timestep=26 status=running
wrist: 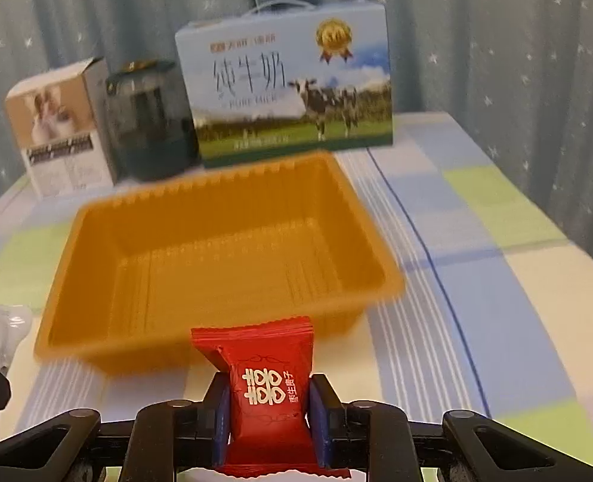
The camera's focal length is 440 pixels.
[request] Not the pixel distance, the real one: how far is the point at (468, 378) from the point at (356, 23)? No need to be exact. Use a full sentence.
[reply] The actual distance between the point at (468, 378) and the point at (356, 23) is close to 17 inches.
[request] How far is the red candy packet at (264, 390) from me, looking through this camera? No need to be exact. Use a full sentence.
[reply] From where the picture was taken, the red candy packet at (264, 390) is about 5 inches away.
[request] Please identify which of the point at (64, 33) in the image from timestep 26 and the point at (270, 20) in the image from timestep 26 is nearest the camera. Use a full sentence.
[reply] Checking the point at (64, 33) in the image from timestep 26 against the point at (270, 20) in the image from timestep 26, the one with less depth is the point at (270, 20) in the image from timestep 26.
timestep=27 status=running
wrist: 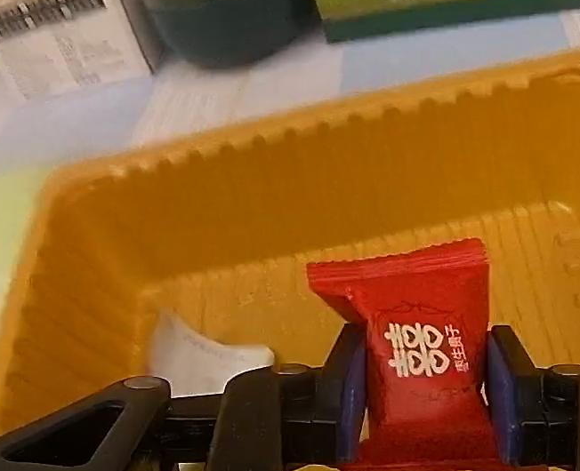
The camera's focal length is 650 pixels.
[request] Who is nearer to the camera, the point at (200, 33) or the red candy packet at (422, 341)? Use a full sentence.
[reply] For the point at (200, 33) versus the red candy packet at (422, 341), closer to the camera is the red candy packet at (422, 341).
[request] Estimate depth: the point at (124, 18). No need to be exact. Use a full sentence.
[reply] The camera sees the point at (124, 18) at a depth of 18 inches.
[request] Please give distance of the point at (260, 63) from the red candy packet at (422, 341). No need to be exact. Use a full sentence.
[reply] The point at (260, 63) and the red candy packet at (422, 341) sit about 14 inches from each other.
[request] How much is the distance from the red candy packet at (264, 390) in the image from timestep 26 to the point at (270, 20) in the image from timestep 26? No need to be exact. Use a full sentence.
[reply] Going straight from the red candy packet at (264, 390) in the image from timestep 26 to the point at (270, 20) in the image from timestep 26 covers 20 inches.
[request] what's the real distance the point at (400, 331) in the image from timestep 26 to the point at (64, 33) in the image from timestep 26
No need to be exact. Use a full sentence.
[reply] Going straight from the point at (400, 331) in the image from timestep 26 to the point at (64, 33) in the image from timestep 26 covers 30 inches.
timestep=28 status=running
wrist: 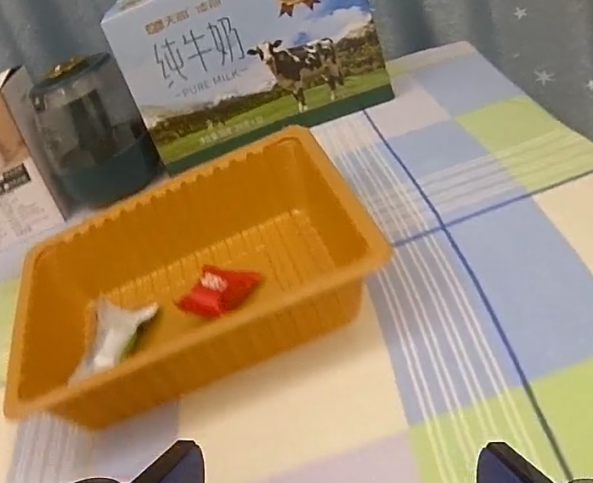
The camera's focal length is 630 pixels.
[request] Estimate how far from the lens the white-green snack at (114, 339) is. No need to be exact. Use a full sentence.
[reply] In camera coordinates, the white-green snack at (114, 339) has a depth of 18 inches.
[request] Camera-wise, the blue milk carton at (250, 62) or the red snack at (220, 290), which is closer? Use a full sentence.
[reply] Between the blue milk carton at (250, 62) and the red snack at (220, 290), the one closer to the camera is the red snack.
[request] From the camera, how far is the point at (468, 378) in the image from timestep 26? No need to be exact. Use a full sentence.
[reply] The z-distance from the camera to the point at (468, 378) in the image from timestep 26 is 12 inches.
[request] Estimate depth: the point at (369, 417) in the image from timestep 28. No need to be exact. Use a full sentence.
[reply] The z-distance from the camera to the point at (369, 417) in the image from timestep 28 is 14 inches.
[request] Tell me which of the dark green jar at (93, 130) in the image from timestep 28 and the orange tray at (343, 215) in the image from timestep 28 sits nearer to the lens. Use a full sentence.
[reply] Of the dark green jar at (93, 130) in the image from timestep 28 and the orange tray at (343, 215) in the image from timestep 28, the lower depth value goes to the orange tray.
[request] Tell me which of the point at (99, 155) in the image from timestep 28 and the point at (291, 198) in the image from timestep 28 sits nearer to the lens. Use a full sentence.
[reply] In the depth comparison of the point at (99, 155) in the image from timestep 28 and the point at (291, 198) in the image from timestep 28, the closer one is the point at (291, 198) in the image from timestep 28.
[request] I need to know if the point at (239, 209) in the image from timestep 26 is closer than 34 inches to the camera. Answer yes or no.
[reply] Yes.
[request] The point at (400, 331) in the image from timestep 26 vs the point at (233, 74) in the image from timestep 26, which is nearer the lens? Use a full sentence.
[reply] Weighing the point at (400, 331) in the image from timestep 26 against the point at (233, 74) in the image from timestep 26 for camera distance, the nearer is the point at (400, 331) in the image from timestep 26.
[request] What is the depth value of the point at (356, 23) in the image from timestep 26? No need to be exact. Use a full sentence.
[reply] The z-distance from the camera to the point at (356, 23) in the image from timestep 26 is 21 inches.
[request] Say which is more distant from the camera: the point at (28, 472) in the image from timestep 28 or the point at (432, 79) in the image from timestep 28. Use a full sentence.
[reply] For the point at (28, 472) in the image from timestep 28 versus the point at (432, 79) in the image from timestep 28, the deeper object is the point at (432, 79) in the image from timestep 28.
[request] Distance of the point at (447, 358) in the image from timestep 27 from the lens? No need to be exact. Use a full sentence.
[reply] The distance from the camera to the point at (447, 358) in the image from timestep 27 comes out to 5 inches.
